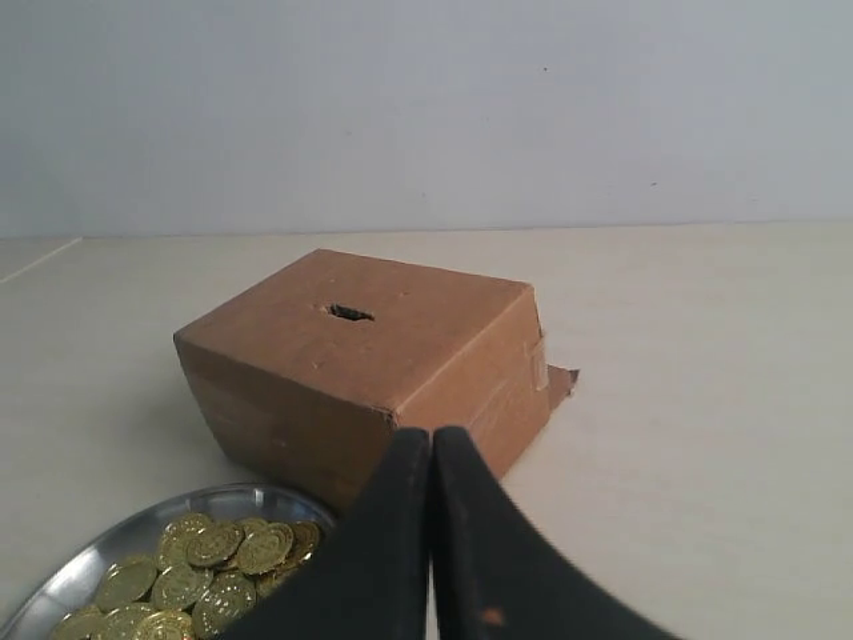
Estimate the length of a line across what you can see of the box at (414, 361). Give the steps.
Actual size: about 23.5 cm
Edge pixels: (200, 409), (541, 333)
Apparent size = sqrt((541 - 200)^2 + (409 - 333)^2) = 349 px
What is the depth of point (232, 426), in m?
0.432
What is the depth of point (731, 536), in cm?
33.4
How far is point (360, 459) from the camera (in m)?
0.339
